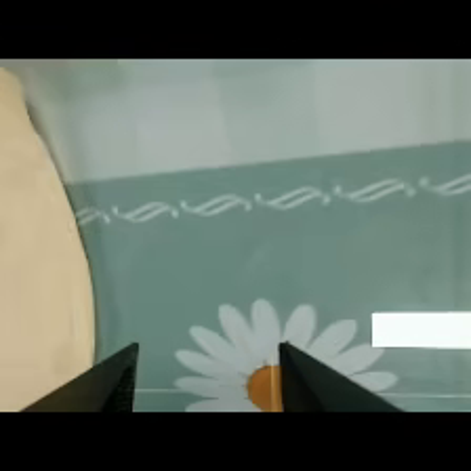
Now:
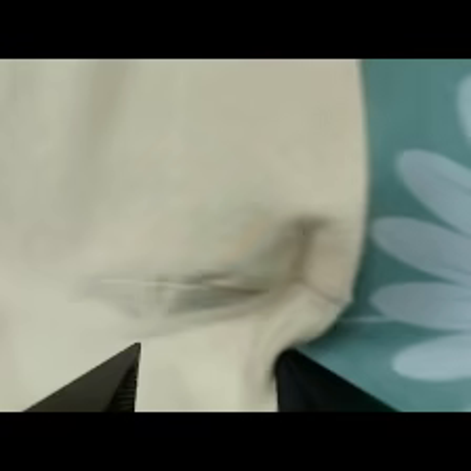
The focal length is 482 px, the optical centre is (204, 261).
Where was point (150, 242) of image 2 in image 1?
[69, 340]
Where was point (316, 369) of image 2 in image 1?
on the gripper
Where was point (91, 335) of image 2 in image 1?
[22, 385]
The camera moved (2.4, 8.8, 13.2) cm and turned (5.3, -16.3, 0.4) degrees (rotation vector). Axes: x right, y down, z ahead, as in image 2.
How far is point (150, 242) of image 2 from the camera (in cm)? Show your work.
Match in image 1: (69, 340)
Lens distortion: small
Corrected for the turn = (69, 340) rotated by (-5.3, 16.3, -0.4) degrees = (209, 383)
Shift in y = 383 - 242 = 141 px
Pixels from centre = 383 - 261 = 122 px
Depth = (focal length * move down - pixels from centre * move ahead) / shift = (482 * 8.8 - 122 * 13.2) / 141 = (4241.6 - 1610.4) / 141 = 2631.2 / 141 = 18.7 cm
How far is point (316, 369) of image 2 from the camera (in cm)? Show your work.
Match in image 1: it moves with the camera, so can't triangulate
Depth by eye: about 16.5 cm
